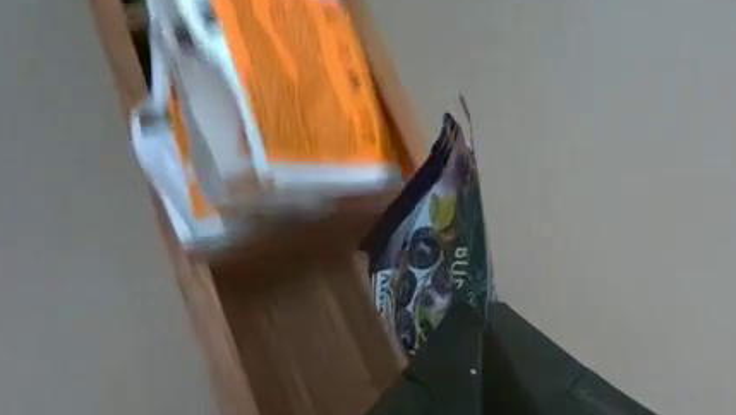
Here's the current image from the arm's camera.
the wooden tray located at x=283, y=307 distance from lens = 0.18 m.
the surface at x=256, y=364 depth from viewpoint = 0.17 m.
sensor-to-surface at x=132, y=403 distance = 0.18 m.
